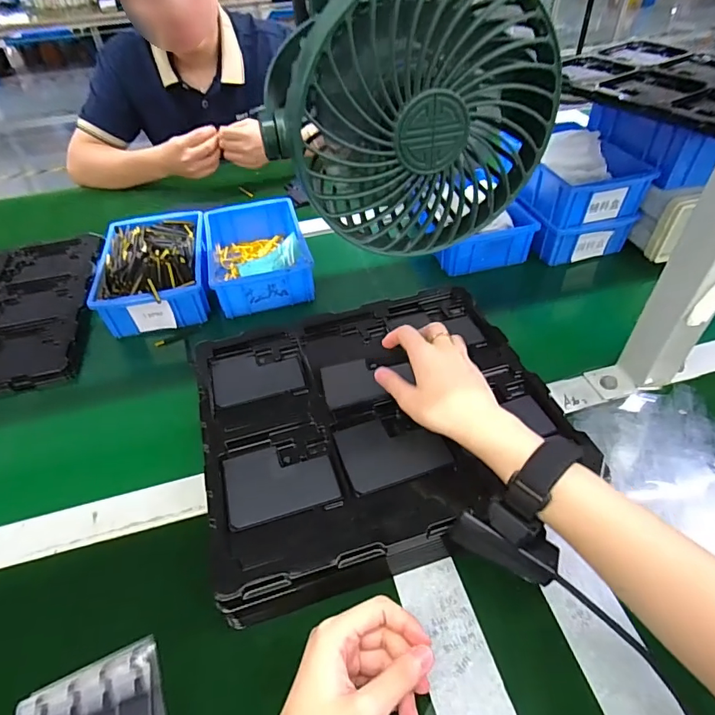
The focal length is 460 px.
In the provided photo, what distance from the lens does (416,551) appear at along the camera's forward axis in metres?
0.392

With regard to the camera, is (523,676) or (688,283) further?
(688,283)

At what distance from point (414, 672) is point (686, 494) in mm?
303

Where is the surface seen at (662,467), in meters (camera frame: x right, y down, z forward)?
(0.289, 0.104, 0.439)

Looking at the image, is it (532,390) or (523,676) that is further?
(532,390)

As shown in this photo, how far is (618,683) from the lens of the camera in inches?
12.60

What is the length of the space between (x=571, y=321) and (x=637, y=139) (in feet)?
0.877

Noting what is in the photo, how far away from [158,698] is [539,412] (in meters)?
0.378

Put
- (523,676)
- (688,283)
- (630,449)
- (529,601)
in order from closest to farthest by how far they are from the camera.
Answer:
(523,676), (529,601), (688,283), (630,449)

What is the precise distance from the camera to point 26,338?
0.594 metres

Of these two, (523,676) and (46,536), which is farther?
(46,536)

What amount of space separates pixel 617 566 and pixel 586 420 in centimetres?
22.0

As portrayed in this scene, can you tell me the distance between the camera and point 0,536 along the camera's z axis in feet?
1.358

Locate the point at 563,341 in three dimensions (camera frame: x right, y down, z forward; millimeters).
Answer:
(332, -25, 746)

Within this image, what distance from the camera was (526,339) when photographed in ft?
2.446

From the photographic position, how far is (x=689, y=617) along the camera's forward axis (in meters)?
0.254

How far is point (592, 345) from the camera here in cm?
73.9

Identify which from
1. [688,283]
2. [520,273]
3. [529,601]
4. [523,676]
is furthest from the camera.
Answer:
[520,273]

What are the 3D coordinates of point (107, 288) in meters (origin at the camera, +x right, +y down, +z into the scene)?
(-0.311, -0.086, 0.577)

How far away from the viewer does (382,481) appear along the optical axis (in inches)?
15.28

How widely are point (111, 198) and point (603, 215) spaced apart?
898 mm

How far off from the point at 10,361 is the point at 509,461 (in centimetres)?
58.8

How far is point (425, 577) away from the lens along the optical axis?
0.375m
